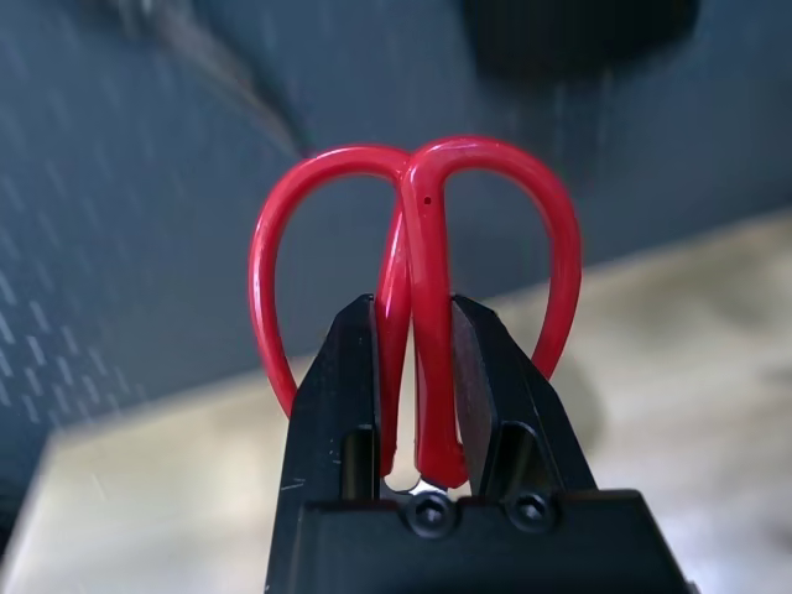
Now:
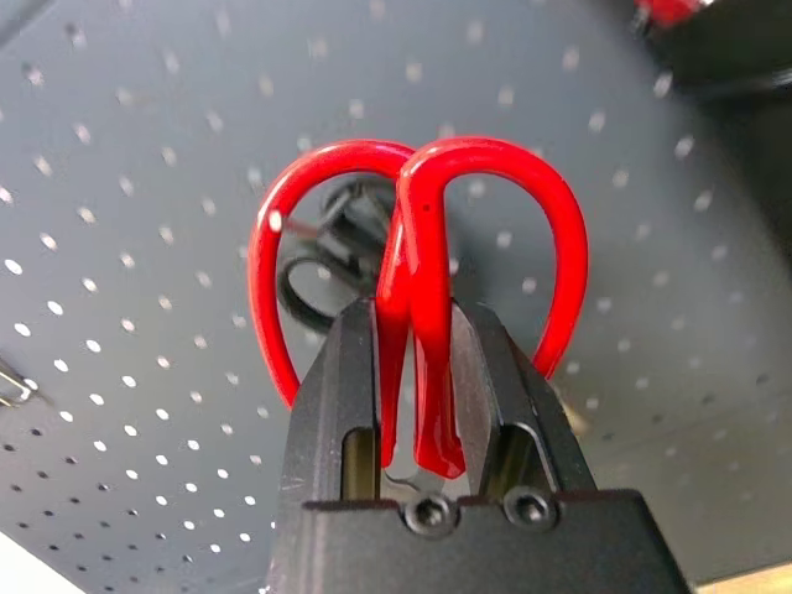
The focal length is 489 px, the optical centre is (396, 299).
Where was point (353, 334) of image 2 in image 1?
on the gripper
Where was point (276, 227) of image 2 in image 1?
moved
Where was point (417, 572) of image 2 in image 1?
on the gripper
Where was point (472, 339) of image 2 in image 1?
on the gripper
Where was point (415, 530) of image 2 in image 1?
on the gripper
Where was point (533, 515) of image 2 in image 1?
on the gripper
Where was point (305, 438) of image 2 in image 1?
on the gripper
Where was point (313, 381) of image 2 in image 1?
on the gripper
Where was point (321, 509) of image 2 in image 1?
on the gripper
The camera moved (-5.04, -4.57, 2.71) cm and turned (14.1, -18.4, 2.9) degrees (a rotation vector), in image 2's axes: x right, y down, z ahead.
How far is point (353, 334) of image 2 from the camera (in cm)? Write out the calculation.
Match in image 1: it moves with the camera, so can't triangulate
Depth by eye ≈ 10.7 cm
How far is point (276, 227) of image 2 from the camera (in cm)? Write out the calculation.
Match in image 1: it moved, so can't triangulate
Depth by eye ≈ 12.4 cm
